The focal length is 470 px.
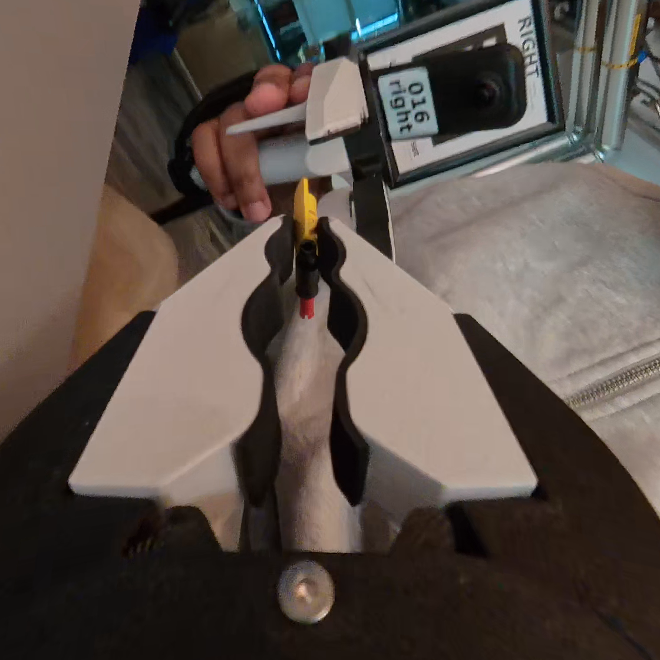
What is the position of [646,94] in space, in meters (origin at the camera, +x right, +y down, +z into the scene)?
(2.017, -1.523, 2.922)

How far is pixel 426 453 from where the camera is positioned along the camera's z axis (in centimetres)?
7.2

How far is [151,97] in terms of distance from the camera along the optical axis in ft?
8.767

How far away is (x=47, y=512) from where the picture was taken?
2.50 inches

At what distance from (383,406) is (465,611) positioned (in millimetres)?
30

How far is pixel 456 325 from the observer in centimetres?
9.4

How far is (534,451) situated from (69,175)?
0.566ft

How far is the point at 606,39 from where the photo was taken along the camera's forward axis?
2399 millimetres

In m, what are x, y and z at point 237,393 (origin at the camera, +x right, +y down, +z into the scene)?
(-0.015, 0.010, 0.079)

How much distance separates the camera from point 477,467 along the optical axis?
0.071 meters

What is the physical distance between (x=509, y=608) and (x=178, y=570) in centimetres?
3.5

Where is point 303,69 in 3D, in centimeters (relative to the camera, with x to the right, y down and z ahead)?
(-1.4, -13.8, 23.3)

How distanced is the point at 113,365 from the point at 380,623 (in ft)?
0.189

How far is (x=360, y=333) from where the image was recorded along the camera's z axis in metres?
0.093

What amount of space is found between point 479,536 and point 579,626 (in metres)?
0.013

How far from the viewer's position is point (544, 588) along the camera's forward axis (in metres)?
0.056

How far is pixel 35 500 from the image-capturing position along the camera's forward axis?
0.212 feet

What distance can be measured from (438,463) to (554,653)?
0.079 ft
